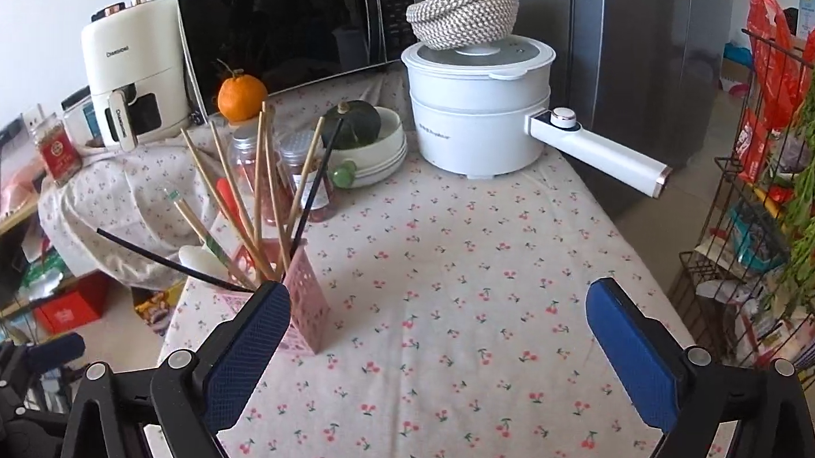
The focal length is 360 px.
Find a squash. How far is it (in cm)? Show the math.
Location: (362, 120)
Opposite edges: (323, 129), (381, 120)
Apparent span = sqrt((381 - 323)^2 + (129 - 120)^2) = 59 px
Real span ≈ 9.3 cm
Depth = focal length * real span / apparent span = 360 * 9.3 / 59 = 56.7 cm
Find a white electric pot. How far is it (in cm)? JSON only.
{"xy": [483, 122], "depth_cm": 48.1}
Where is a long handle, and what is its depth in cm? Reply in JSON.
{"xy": [602, 153], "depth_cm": 40.9}
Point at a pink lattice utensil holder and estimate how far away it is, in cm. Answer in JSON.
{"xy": [304, 333], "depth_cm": 29.7}
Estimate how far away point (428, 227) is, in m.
0.470
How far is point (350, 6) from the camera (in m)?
0.591
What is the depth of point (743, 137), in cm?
34.2
